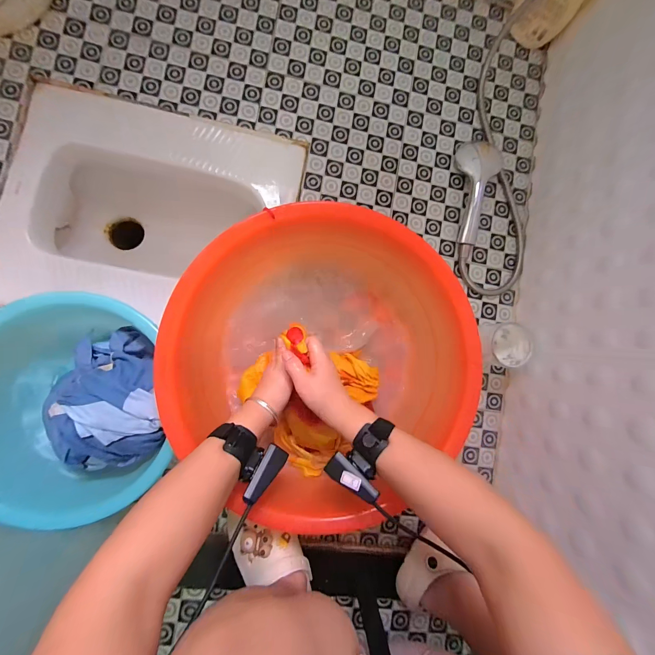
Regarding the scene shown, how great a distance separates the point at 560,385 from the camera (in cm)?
47.5

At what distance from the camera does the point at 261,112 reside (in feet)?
1.81

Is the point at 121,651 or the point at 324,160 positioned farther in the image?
the point at 324,160

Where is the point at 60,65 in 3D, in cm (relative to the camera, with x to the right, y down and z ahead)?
(-48.7, -47.7, 51.7)

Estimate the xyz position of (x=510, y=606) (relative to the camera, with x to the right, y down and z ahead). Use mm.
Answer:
(140, 213, 228)

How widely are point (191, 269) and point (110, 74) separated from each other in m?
0.47

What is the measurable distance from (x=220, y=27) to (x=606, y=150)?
72.5cm

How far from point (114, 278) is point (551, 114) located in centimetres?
90.8

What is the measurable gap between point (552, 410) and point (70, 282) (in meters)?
0.84

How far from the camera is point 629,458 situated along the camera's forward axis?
0.37m

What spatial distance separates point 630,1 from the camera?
17.77 inches

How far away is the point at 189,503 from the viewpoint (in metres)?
0.29

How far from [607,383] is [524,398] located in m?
0.14

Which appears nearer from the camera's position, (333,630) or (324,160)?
(333,630)

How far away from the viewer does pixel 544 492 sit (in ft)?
1.53

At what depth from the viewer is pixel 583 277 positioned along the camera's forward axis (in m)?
0.46

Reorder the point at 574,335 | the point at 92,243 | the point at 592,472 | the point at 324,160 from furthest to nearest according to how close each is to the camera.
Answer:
the point at 92,243 > the point at 324,160 > the point at 574,335 > the point at 592,472

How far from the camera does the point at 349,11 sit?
1.891ft

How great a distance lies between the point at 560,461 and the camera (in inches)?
17.73

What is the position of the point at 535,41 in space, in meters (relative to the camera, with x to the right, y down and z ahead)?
(0.435, -0.599, 0.596)

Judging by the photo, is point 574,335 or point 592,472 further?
point 574,335

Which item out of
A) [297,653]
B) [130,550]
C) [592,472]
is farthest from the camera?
[592,472]

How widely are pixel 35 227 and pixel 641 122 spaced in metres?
0.98
